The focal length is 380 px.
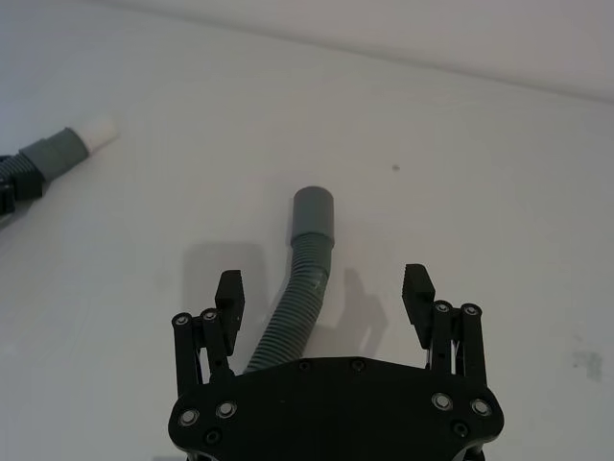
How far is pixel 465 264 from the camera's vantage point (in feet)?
0.775

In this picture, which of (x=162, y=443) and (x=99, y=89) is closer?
(x=162, y=443)

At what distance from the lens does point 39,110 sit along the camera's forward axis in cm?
35.3

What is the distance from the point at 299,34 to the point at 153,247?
32.9 cm

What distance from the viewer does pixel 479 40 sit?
15.60 inches

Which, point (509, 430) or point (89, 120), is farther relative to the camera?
point (89, 120)

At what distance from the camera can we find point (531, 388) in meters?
0.186

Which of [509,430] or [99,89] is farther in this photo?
[99,89]

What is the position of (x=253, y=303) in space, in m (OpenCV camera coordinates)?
(-0.033, 0.044, 0.226)

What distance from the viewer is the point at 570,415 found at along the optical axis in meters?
0.178

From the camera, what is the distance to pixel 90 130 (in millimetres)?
317

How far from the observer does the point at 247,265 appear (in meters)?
0.245

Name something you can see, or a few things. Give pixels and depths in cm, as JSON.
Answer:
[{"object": "cuff", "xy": [315, 208], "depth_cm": 24.5}]

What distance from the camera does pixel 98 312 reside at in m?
0.228

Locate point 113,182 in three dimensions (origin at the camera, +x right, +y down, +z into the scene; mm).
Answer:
(-154, -38, 297)

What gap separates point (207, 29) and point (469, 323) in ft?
1.420

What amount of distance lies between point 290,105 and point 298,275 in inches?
8.26

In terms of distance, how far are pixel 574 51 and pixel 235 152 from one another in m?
0.349
